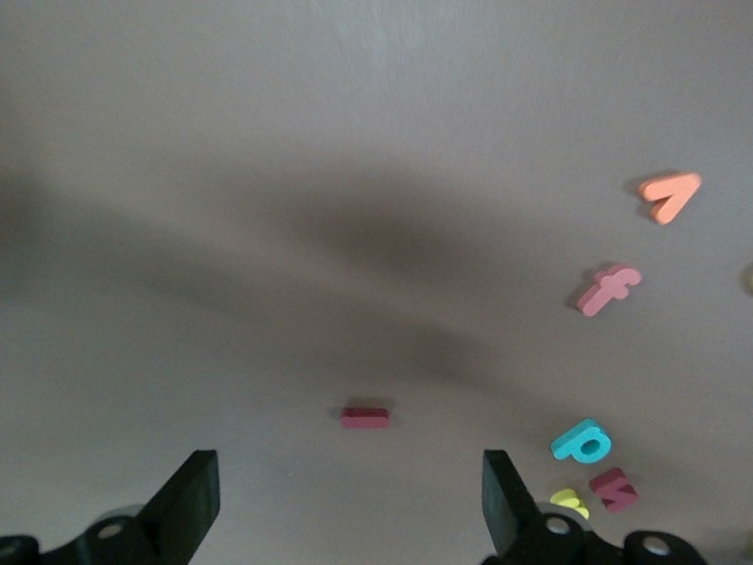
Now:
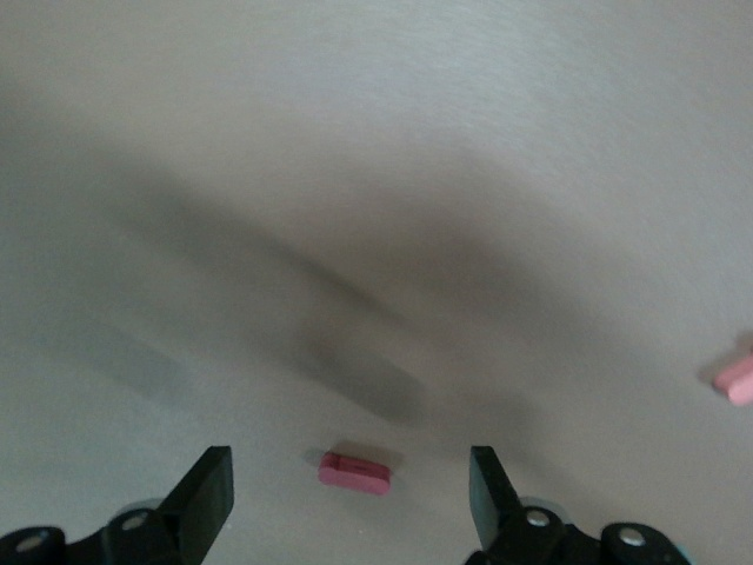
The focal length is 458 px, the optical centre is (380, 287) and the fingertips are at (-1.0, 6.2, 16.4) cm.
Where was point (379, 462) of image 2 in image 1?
[379, 407]
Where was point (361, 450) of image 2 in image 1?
[365, 401]
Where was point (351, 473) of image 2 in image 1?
[361, 418]
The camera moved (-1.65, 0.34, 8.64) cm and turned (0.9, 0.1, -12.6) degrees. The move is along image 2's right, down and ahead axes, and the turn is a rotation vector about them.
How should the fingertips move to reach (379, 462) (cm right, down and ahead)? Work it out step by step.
In image 1: (379, 407)
Lens distortion: small
Corrected for the turn = (379, 407) rotated by (-0.9, -0.1, 12.6) degrees = (351, 411)
Shift in y = 411 − 462 = -51 px
Pixels from centre = 411 − 287 = 124 px
Depth = (focal length × move down − pixels from centre × move ahead) / shift = (458 × 0.34 − 124 × 8.64) / (-51) = (155.72 − 1071.36) / (-51) = -915.64 / (-51) = 18.0 cm
Right of the camera = (x − centre x) × depth / focal length = (379 − 380) × 18.0 / 458 = 0.0 cm
Down from the camera = (y − centre y) × depth / focal length = (462 − 287) × 18.0 / 458 = 6.9 cm
From the fingertips = (right, down, depth) − fingertips = (0.0, 6.9, 18.0) − (-1.0, 6.2, 16.4) = (1.0, 0.7, 1.6) cm
Would the fingertips close on that exact spot? maybe
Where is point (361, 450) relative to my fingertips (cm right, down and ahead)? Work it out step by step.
In image 1: (365, 401)
Lens distortion: small
Corrected for the turn = (365, 401) rotated by (-0.9, -0.1, 12.6) degrees = (339, 402)
Shift in y = 402 − 450 = -48 px
Pixels from centre = 402 − 287 = 115 px
Depth = (focal length × move down − pixels from centre × move ahead) / shift = (458 × 0.34 − 115 × 8.64) / (-48) = (155.72 − 993.6) / (-48) = -837.88 / (-48) = 17.5 cm
Right of the camera = (x − centre x) × depth / focal length = (361 − 380) × 17.5 / 458 = -0.7 cm
Down from the camera = (y − centre y) × depth / focal length = (450 − 287) × 17.5 / 458 = 6.2 cm
From the fingertips = (right, down, depth) − fingertips = (-0.7, 6.2, 17.5) − (-1.0, 6.2, 16.4) = (0.3, 0.0, 1.1) cm
Would the fingertips close on that exact spot? maybe
